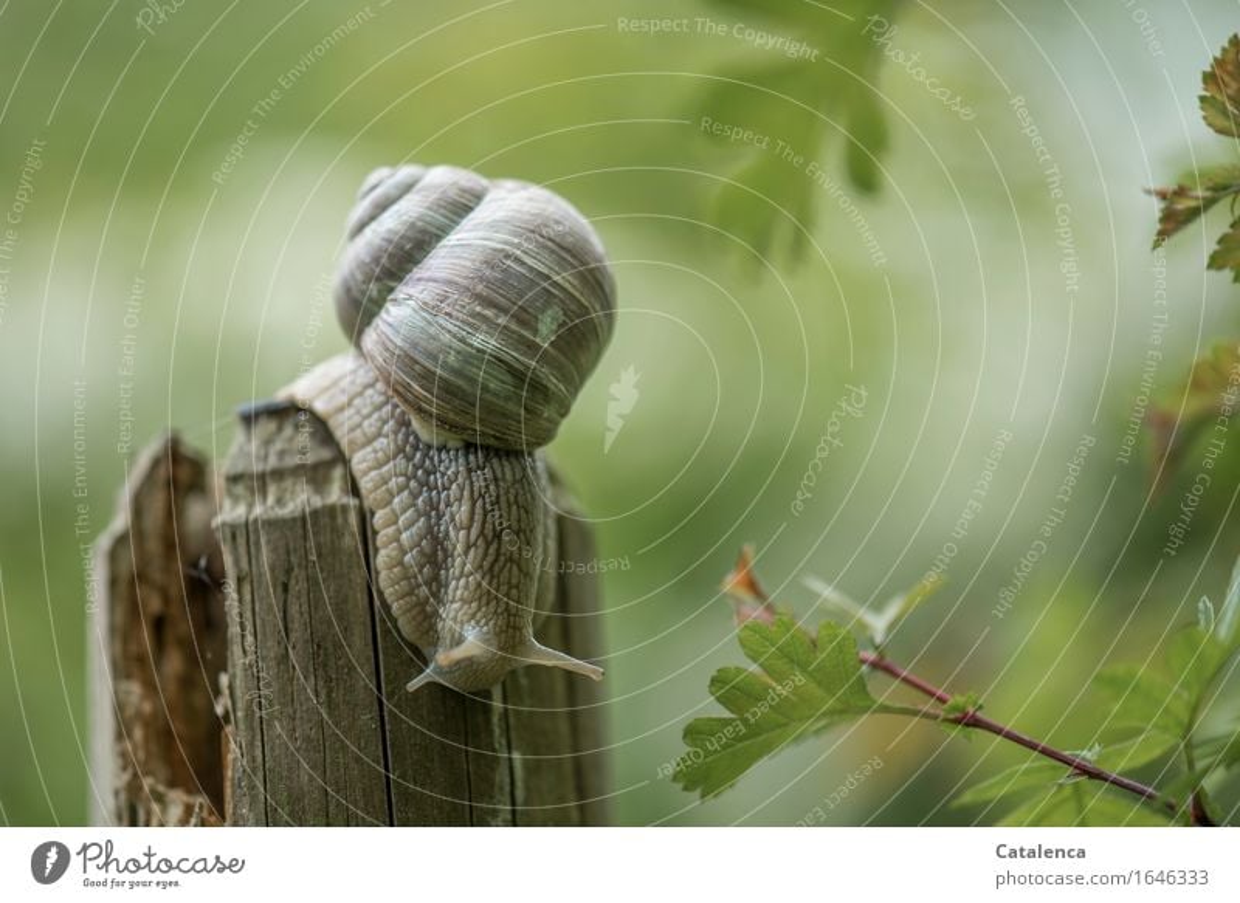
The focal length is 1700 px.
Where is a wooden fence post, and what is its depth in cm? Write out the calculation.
Position in the image: (358, 666)
Endpoints: (130, 513), (605, 820)
Size in pixels = sqrt((605 - 130)^2 + (820 - 513)^2) = 566 px
True size: about 8.0 cm
Depth = focal length * true size / size in pixels = 1700 * 8.0 / 566 = 24.0 cm
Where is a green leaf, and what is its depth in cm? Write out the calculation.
Position in the image: (774, 700)
Endpoints: (673, 779), (853, 640)
Size in pixels = sqrt((853 - 673)^2 + (779 - 640)^2) = 227 px
True size: about 3.0 cm
Depth = focal length * true size / size in pixels = 1700 * 3.0 / 227 = 22.5 cm
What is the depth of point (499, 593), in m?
0.24
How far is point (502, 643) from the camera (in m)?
0.24
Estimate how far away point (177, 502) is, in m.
0.30
